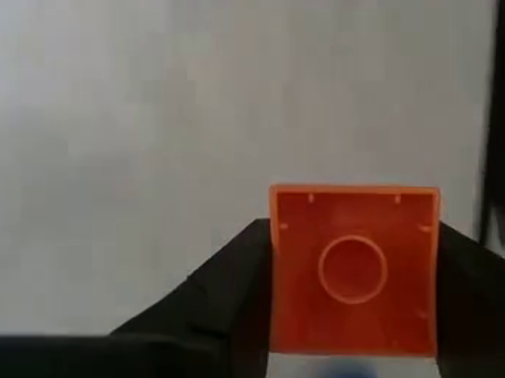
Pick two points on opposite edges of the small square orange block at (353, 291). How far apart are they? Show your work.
Actual size ≈ 3.1 cm
Edge pixels: (352, 355), (355, 186)
Size in pixels = √((355 − 352)² + (355 − 186)²) = 169 px
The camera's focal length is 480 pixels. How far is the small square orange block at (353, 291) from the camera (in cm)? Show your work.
Depth = focal length × actual size ÷ size in pixels = 480 × 3.1 ÷ 169 = 8.8 cm
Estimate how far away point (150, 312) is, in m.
0.067
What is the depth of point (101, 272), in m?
0.251
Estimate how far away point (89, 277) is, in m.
0.248
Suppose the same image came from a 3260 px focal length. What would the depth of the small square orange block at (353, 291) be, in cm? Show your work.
Depth = focal length × actual size ÷ size in pixels = 3260 × 3.1 ÷ 169 = 59.8 cm
